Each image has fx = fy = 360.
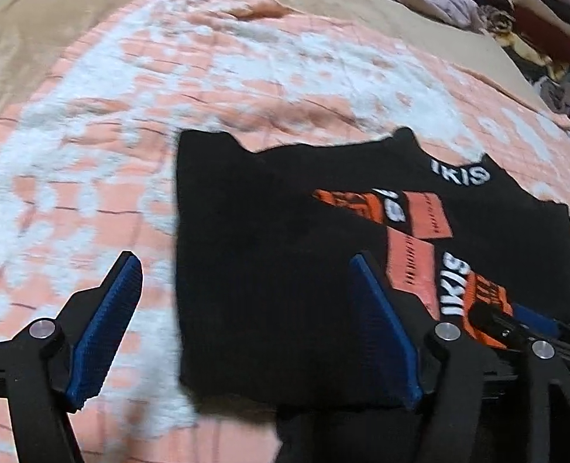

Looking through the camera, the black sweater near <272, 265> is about 20 centimetres away.
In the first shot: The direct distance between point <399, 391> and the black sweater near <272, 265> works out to 13 centimetres.
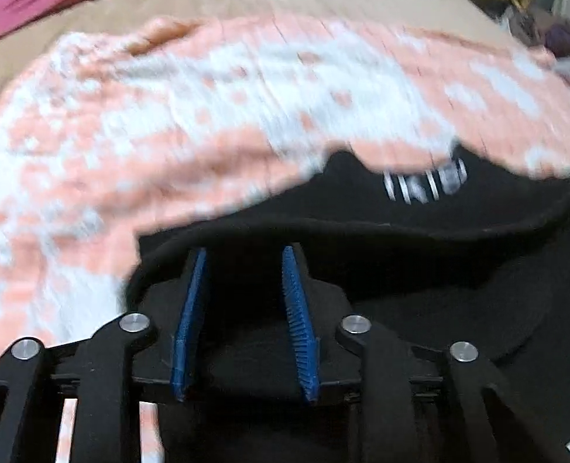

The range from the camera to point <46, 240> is 20 centimetres.
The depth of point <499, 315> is 19 centimetres.
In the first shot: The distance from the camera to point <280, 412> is 18 centimetres.
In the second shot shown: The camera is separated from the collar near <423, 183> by 28 centimetres.
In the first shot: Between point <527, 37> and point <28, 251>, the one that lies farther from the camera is point <527, 37>.
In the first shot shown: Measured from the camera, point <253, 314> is 18 centimetres away.
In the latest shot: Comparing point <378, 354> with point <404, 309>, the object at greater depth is point <404, 309>.
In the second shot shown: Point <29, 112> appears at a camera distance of 29 centimetres.
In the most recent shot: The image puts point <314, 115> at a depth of 32 centimetres.
